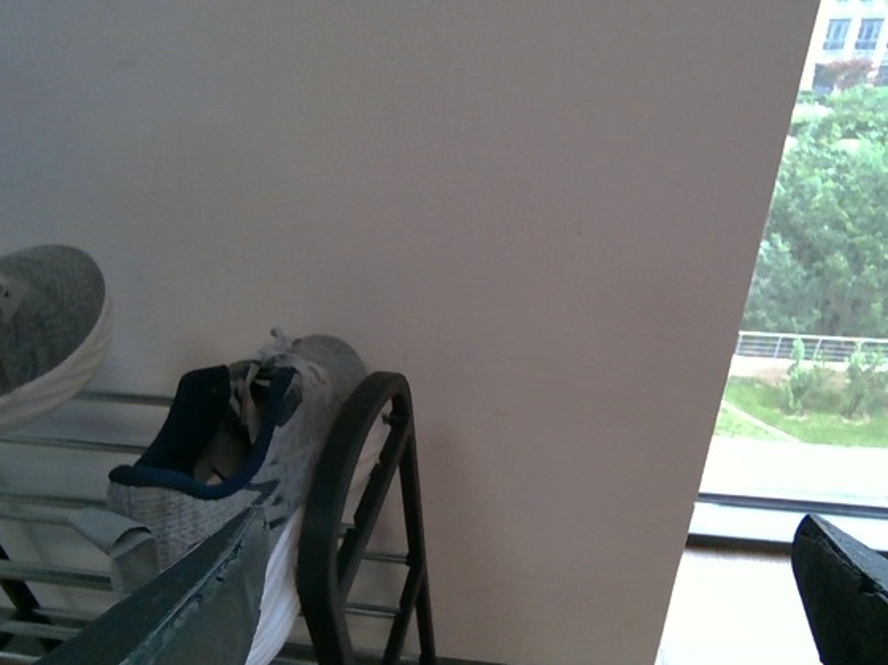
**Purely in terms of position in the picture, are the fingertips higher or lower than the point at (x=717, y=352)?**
Lower

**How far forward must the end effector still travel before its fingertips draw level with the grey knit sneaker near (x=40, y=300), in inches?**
10.6 inches

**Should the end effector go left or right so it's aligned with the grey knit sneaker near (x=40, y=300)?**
Left

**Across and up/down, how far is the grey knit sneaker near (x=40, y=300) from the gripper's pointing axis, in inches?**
10.6 inches left, then 2.8 inches down

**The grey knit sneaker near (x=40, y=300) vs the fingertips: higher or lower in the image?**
Higher

